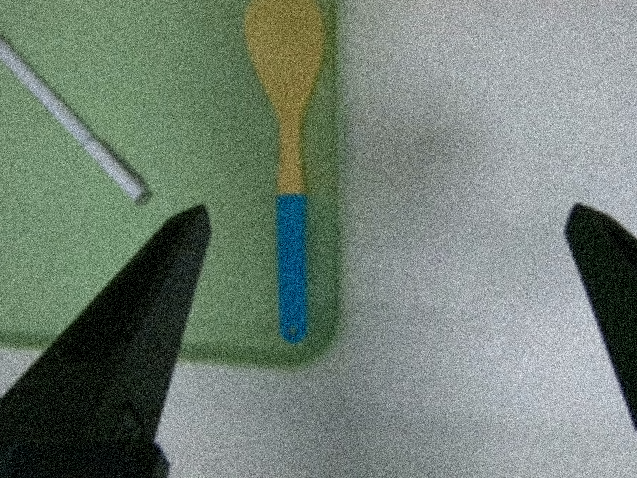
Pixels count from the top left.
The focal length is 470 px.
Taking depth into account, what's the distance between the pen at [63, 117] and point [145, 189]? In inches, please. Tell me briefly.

They're about 2.5 inches apart.

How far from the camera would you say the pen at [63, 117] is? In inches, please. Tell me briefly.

It's about 10.9 inches away.

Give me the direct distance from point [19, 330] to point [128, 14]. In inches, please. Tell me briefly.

roughly 8.1 inches

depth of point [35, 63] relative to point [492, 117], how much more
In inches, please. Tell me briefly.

My estimate is 2.1 inches.

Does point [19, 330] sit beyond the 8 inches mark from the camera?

Yep

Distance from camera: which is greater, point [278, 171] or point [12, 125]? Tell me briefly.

Point [12, 125] is deeper.

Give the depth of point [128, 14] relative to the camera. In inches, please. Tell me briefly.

Looks like 10.6 inches.

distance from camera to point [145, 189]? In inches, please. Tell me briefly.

It's about 10.8 inches away.

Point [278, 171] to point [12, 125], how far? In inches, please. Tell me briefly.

About 6.9 inches.

